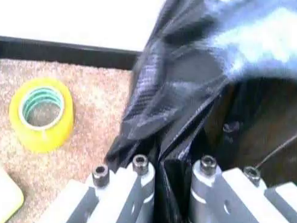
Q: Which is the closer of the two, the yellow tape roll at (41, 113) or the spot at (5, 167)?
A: spot at (5, 167)
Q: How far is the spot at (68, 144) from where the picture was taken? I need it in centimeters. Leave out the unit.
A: 42.1
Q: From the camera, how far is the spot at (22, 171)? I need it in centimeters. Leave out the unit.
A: 37.8
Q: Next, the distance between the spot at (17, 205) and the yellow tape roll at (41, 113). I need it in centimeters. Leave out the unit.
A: 15.6
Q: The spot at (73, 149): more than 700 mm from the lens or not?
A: nope
